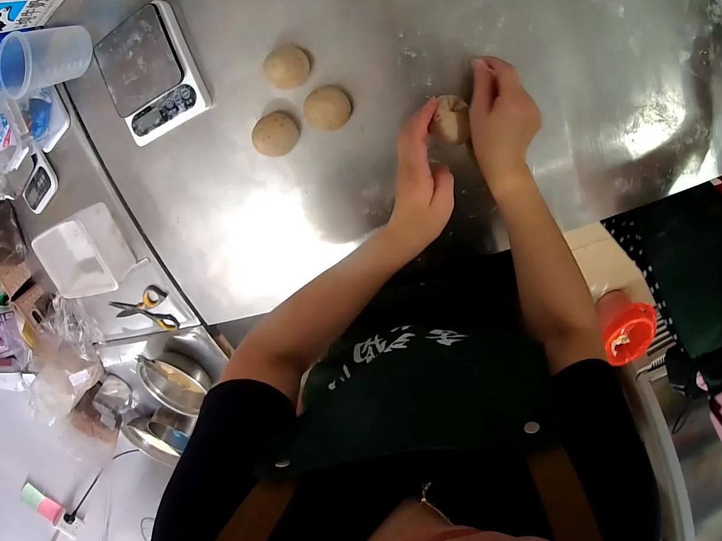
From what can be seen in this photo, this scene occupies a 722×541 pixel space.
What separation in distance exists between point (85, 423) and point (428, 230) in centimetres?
109.2

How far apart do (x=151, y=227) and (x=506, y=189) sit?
1.719ft

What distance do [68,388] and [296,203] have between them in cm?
83.7

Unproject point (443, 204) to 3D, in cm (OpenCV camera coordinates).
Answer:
(8.3, -6.5, 35.1)

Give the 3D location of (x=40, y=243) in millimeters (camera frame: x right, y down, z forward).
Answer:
(-612, -38, 493)

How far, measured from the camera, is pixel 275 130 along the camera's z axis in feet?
1.250

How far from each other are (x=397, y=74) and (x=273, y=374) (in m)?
0.354

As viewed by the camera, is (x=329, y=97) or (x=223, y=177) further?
(x=223, y=177)

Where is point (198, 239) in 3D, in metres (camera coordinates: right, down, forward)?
(-0.253, -0.046, 0.525)

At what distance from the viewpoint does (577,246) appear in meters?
1.286

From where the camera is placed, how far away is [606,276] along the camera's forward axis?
1.301 m

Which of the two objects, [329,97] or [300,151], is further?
[300,151]

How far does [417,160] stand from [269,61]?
7.61 inches

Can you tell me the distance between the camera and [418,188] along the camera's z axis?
337mm

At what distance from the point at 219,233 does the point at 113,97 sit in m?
0.263

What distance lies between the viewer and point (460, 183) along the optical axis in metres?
0.436

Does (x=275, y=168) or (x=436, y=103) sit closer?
(x=436, y=103)

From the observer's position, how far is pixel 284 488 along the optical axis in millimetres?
213

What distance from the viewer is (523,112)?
0.307 m

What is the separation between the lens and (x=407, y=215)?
0.352 metres

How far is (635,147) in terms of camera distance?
0.363 meters
